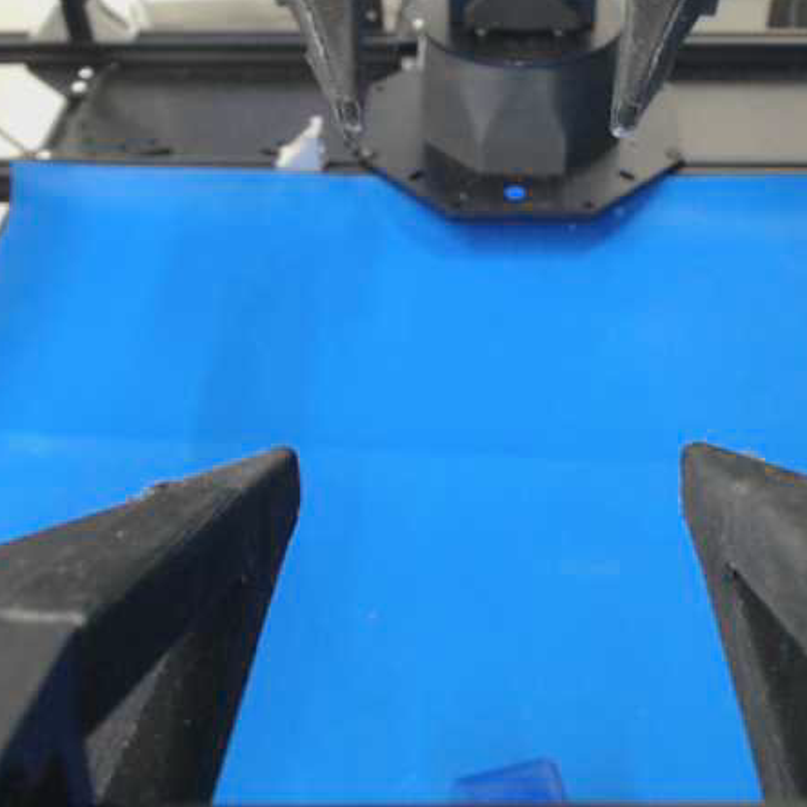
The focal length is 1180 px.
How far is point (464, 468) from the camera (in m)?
0.570
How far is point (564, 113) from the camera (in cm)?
68.2
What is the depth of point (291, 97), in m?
0.814
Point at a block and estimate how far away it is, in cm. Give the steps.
Location: (513, 784)
Edges: (454, 783), (562, 780)
Apparent span = √((562 − 454)² + (783 − 780)²) = 108 px
Real span ≈ 3.8 cm
Depth = focal length × real span ÷ apparent span = 1180 × 3.8 ÷ 108 = 41.5 cm
